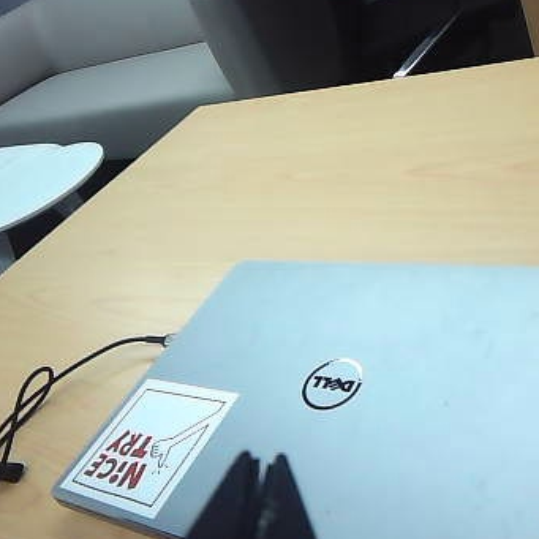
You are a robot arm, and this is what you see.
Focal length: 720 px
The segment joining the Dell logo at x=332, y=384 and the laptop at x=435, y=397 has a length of seventy millimetres.
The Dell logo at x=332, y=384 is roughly forty millimetres across.
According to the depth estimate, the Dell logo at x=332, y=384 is four hundred forty-five millimetres from the camera.
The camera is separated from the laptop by four hundred six millimetres.
